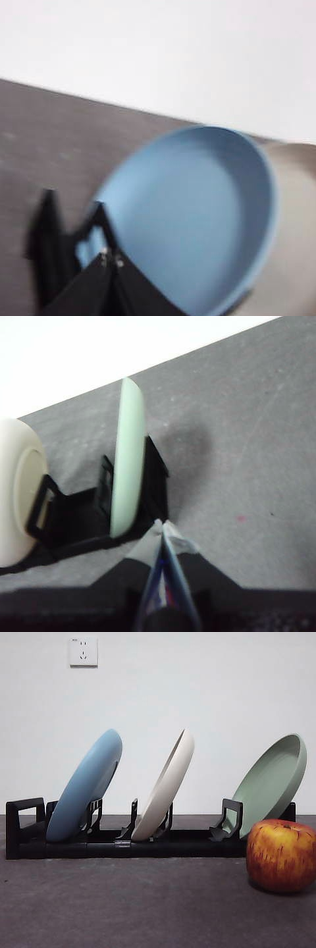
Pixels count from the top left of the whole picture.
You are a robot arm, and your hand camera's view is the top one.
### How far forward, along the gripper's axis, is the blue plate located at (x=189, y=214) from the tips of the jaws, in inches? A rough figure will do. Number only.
10

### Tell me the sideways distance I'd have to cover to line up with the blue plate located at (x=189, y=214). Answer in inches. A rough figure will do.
3 to the right

